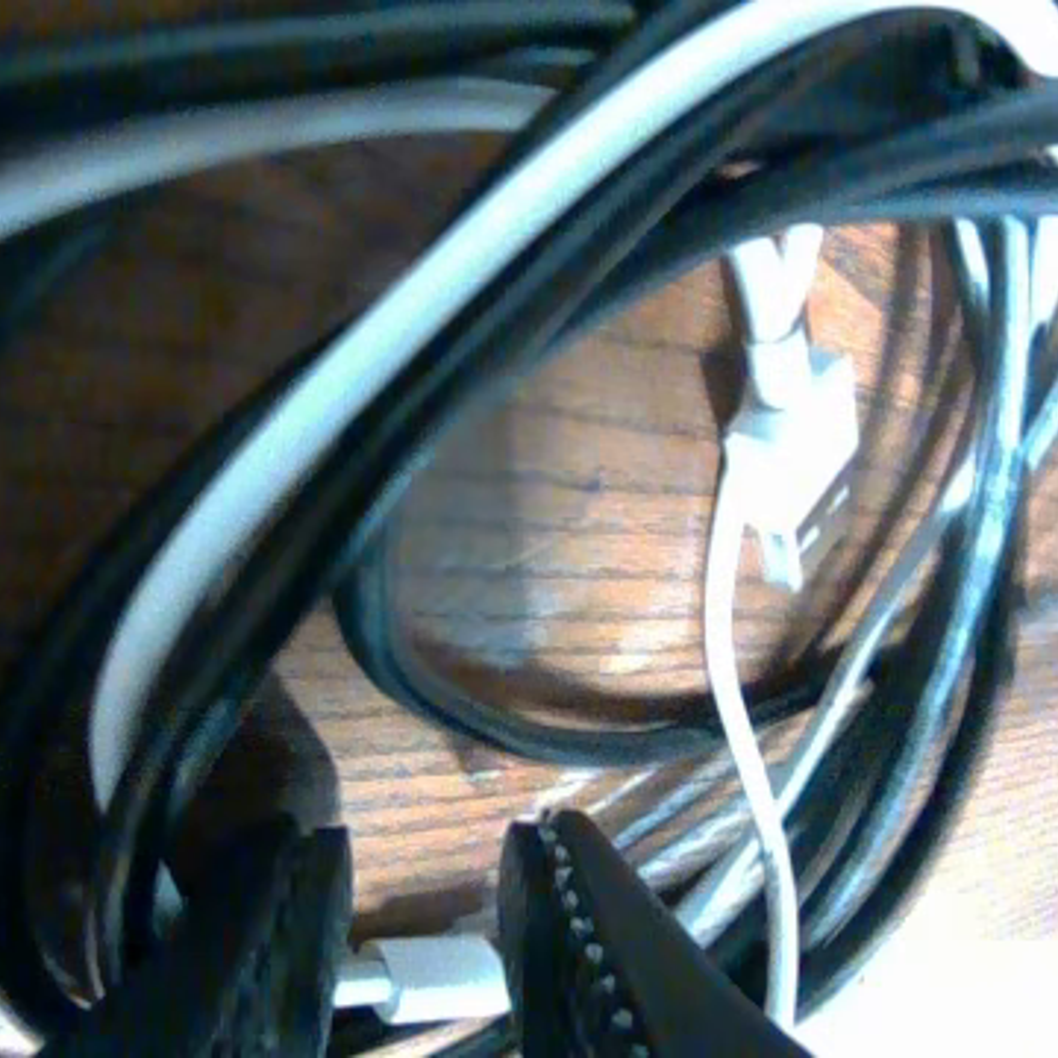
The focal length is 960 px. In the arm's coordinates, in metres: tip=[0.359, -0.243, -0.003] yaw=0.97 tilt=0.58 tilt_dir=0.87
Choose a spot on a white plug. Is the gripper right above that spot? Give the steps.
White plug: pixel (424, 980)
Where the gripper would land: (375, 825)
Gap right in the picture ~ 0.002 m
Gap up in the picture ~ -0.019 m
Picture right, in the arm's axes = (cos(yaw), sin(yaw)) = (cos(0.97), sin(0.97)) = (0.565, 0.825)
Picture up, in the arm's axes = (-sin(yaw), cos(yaw)) = (-0.825, 0.565)
Move = gap right * picture right + gap up * picture up = 0.002 * (0.565, 0.825) + (-0.019) * (-0.825, 0.565) = (0.017, -0.009) m
Goal = tip + move = (0.359, -0.243) + (0.017, -0.009) = (0.376, -0.252) m
Distance to move = sqrt(0.017**2 + (-0.009)**2) = 0.019 m
Lined up (within 0.02 m)? 0.019 < 0.02, so yes
